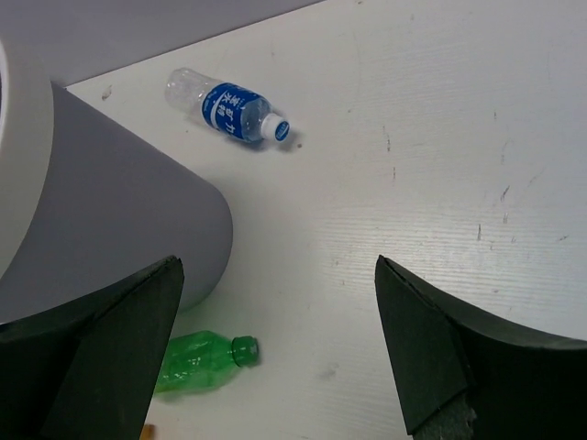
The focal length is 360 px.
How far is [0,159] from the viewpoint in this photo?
0.721 feet

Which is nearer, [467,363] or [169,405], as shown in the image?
[467,363]

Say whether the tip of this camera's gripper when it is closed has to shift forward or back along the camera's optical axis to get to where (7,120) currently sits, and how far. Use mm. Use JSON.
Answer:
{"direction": "forward", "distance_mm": 76}

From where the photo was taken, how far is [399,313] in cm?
11.8

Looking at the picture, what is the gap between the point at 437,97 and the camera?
385mm

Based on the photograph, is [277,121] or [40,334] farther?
[277,121]

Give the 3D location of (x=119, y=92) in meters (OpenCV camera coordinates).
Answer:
(-0.330, -0.253, 0.675)

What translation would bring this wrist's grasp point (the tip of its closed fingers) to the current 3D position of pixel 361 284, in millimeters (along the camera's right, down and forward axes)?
(77, 45, 223)

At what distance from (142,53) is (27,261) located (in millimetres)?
523

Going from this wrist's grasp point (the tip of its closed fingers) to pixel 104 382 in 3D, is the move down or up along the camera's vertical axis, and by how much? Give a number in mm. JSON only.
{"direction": "down", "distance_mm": 23}

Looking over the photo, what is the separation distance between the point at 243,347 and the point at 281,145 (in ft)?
0.827

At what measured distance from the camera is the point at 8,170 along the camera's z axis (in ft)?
0.730

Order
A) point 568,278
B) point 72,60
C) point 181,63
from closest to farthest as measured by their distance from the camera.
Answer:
point 568,278 < point 181,63 < point 72,60

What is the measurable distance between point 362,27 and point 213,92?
20.7cm

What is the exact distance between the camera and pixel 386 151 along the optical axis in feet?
1.301

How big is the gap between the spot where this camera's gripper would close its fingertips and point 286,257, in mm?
273

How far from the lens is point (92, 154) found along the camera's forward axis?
29.0 centimetres

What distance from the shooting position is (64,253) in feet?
0.902

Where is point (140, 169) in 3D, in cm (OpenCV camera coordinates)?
(-14.7, -5.4, 34.3)

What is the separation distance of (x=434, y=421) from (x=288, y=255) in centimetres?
33.5

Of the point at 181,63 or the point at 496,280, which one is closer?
the point at 496,280

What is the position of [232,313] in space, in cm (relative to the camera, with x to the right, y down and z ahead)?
(-7.5, 10.8, 43.7)

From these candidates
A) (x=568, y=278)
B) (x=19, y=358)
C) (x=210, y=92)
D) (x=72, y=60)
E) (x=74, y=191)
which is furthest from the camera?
(x=72, y=60)

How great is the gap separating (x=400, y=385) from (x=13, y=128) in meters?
0.266

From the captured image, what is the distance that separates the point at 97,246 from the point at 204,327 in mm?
197

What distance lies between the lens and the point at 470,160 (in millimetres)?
353

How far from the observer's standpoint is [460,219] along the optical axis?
1.126ft
